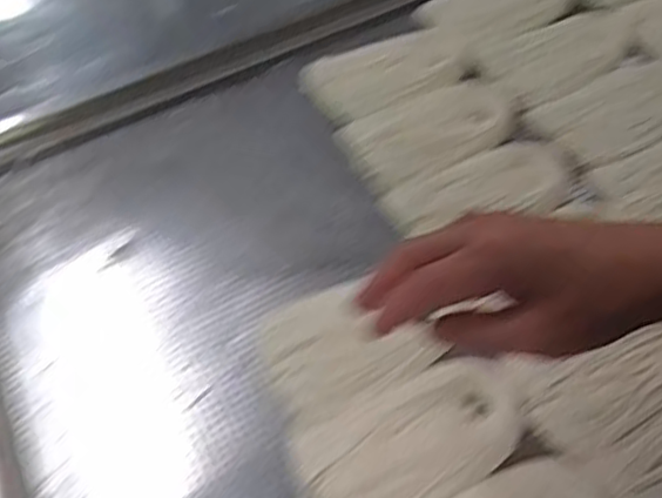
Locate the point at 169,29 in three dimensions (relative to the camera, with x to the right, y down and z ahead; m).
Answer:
(-0.178, -0.241, 0.881)

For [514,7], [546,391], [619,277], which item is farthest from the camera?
[514,7]

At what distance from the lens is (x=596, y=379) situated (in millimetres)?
517

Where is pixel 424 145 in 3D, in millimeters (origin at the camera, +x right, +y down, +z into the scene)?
(79, -87, 667)

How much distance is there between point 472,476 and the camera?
1.630 ft

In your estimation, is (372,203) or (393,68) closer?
(372,203)

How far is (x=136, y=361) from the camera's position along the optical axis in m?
0.593

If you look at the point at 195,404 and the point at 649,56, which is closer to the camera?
the point at 195,404

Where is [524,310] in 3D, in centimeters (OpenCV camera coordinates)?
(9.3, 3.0, 38.1)

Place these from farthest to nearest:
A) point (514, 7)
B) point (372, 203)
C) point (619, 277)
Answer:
point (514, 7)
point (372, 203)
point (619, 277)

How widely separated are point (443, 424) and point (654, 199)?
26.1 centimetres

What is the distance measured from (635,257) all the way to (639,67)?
42.1 cm

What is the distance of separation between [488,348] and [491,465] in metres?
0.129

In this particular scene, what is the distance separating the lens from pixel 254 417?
53.8 centimetres

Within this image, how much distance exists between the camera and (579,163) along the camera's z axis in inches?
25.57

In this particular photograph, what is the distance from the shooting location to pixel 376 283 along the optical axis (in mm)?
438

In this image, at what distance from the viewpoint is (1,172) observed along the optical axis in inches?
27.83

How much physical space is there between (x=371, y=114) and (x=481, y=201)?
0.125m

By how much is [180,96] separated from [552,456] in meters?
0.456

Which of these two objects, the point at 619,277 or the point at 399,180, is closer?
the point at 619,277

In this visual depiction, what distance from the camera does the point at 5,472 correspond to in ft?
1.779

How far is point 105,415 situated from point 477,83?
16.24 inches

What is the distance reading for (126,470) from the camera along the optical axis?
545mm
